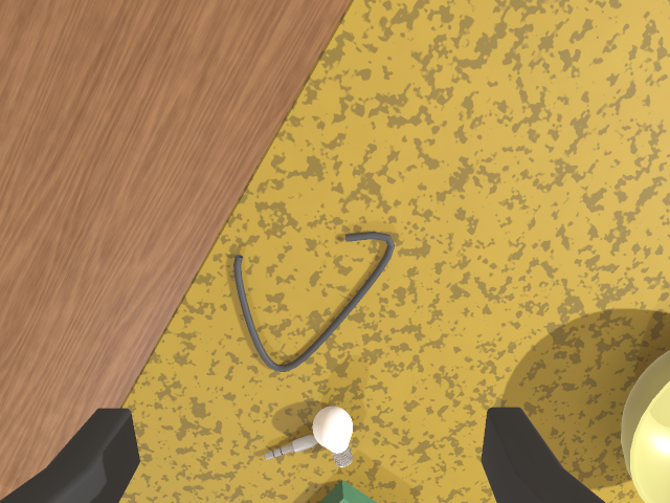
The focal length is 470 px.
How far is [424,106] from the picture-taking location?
0.354 m

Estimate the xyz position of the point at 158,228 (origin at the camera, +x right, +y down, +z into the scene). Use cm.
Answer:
(-48.7, -6.2, 130.3)

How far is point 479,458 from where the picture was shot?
1.495 ft

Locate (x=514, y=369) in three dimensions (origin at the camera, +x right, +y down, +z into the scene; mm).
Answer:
(162, 107, 427)

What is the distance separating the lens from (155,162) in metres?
1.249

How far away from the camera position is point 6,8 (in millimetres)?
1127

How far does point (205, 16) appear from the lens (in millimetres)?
1147

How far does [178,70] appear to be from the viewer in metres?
1.182

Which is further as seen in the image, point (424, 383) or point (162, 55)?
point (162, 55)

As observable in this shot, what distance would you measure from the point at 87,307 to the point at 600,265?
135.9 cm

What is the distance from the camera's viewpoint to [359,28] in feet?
1.103

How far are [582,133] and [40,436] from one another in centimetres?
173.2

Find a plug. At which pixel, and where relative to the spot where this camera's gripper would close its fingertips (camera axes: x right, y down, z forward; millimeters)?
(293, 446), offset (-31, 129, 305)

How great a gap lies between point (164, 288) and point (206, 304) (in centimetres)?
103.6

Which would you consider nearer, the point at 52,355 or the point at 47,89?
the point at 47,89

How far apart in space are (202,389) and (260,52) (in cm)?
97.7

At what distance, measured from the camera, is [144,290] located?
4.453 ft

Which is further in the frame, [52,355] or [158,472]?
[52,355]

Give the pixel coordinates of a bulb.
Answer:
(334,433)
